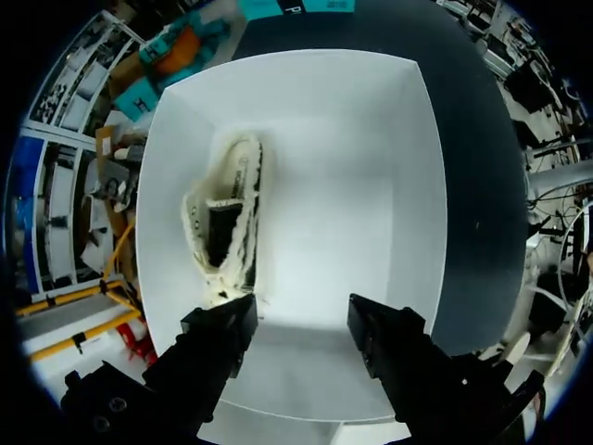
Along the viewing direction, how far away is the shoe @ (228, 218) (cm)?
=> Approximately 20.8 centimeters.
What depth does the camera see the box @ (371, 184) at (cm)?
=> It's roughly 26.0 centimeters from the lens.
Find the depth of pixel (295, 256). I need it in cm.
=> The depth is 27.4 centimeters.
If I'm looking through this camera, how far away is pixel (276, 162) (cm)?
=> Depth: 27.5 centimeters.
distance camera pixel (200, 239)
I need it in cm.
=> It's about 20.8 centimeters away.
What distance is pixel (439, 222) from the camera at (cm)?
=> 13.1 centimeters or so.
